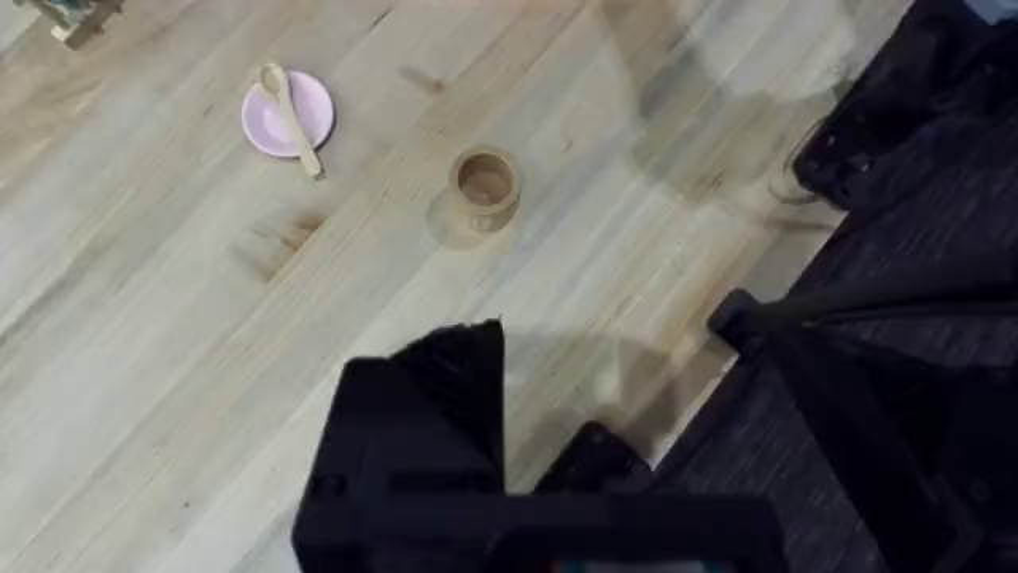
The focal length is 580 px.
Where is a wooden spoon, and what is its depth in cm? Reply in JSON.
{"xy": [274, 77], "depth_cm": 51.0}
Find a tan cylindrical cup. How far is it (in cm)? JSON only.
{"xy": [482, 177], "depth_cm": 48.6}
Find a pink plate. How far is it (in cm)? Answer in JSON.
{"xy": [263, 121], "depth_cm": 51.2}
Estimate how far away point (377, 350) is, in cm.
49.4
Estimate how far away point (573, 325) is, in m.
0.507
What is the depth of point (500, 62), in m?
0.536
